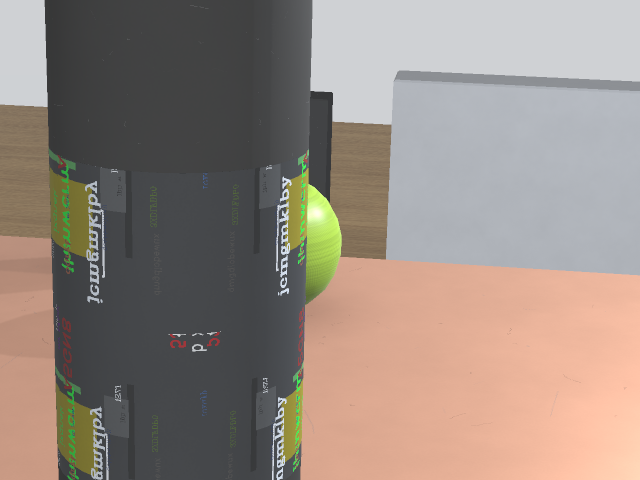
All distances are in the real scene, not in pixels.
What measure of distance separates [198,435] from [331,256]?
30.1cm

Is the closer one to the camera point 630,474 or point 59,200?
point 59,200

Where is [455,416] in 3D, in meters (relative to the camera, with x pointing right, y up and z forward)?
(0.063, -0.082, 0.638)

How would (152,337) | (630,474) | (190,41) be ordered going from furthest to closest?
(630,474), (152,337), (190,41)

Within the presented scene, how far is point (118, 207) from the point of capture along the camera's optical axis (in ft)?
1.42

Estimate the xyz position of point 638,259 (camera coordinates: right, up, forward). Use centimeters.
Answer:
(62.0, -3.8, 268.3)

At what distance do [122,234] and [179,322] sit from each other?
1.32 inches

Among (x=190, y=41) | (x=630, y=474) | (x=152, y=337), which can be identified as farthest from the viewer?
(x=630, y=474)

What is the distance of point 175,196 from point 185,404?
70 mm

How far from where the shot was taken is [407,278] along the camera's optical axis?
833 millimetres

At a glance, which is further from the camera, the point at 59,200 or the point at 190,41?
the point at 59,200

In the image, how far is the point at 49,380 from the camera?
26.21 inches

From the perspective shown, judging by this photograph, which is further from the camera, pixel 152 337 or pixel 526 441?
pixel 526 441

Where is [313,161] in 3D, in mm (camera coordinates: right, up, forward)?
(-18, 223, 3921)

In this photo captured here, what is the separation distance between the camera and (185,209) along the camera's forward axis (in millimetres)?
431

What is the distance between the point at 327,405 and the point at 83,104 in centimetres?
25.8

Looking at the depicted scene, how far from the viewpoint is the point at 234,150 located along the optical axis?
0.43m

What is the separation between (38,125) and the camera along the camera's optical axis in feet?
16.44

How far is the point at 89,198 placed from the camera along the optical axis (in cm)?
43.8

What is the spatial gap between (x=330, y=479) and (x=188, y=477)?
12.6 centimetres

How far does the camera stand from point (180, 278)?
1.434 feet

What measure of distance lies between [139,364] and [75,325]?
0.03 metres

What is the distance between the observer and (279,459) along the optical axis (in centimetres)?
47.6
